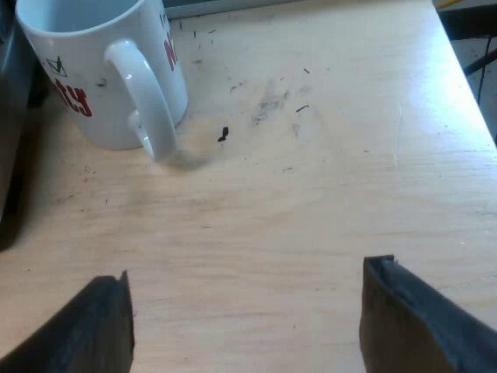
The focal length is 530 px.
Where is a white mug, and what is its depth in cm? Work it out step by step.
Pixel: (93, 54)
Endpoints: (50, 79), (173, 43)
Apparent size = √((173 - 50)² + (79 - 43)²) = 128 px
Actual size ≈ 7.7 cm
Depth = focal length · actual size / apparent size = 530 · 7.7 / 128 = 31.9 cm
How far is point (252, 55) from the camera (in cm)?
40.2
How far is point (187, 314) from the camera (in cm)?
28.3
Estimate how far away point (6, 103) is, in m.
0.342
